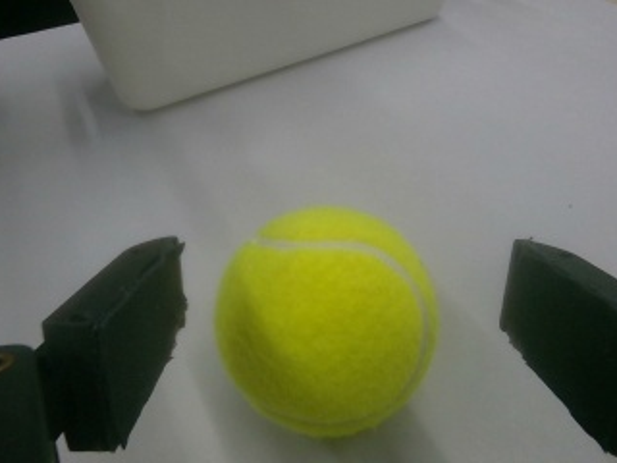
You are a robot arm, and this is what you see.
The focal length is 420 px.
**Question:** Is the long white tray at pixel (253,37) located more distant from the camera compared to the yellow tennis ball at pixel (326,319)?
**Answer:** yes

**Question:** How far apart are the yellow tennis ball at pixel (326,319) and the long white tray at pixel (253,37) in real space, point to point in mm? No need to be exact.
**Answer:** approx. 229 mm

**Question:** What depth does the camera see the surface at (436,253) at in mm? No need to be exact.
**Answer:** approx. 188 mm

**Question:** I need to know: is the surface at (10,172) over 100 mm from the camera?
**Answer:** yes

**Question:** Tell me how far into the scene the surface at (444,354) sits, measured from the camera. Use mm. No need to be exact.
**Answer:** approx. 157 mm

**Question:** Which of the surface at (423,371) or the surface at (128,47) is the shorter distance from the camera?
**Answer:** the surface at (423,371)

